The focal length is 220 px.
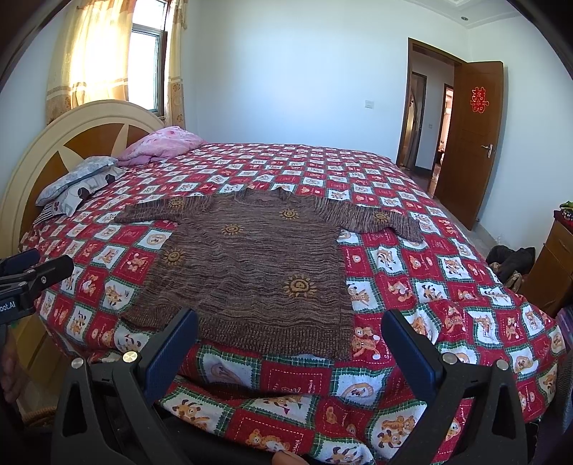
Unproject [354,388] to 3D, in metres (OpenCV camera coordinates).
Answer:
(0.089, 0.194, 0.241)

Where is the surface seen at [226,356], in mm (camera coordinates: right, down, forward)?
(-81, 143, 247)

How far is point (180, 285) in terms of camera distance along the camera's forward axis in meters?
0.35

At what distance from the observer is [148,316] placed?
285 mm

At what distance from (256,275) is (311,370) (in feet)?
0.61

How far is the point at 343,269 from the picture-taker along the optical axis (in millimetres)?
388

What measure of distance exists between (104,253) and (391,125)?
8.579 feet

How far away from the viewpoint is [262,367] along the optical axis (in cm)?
24.2

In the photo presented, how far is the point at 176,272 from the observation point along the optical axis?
369 millimetres

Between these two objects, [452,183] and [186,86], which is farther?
[452,183]

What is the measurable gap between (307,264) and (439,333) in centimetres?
25.7

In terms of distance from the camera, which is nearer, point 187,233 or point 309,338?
point 309,338

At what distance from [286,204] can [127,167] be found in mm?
1226

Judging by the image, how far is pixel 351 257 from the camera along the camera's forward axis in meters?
0.42

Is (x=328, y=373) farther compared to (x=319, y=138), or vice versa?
(x=319, y=138)

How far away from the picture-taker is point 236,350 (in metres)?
0.25

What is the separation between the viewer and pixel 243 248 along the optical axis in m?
0.42
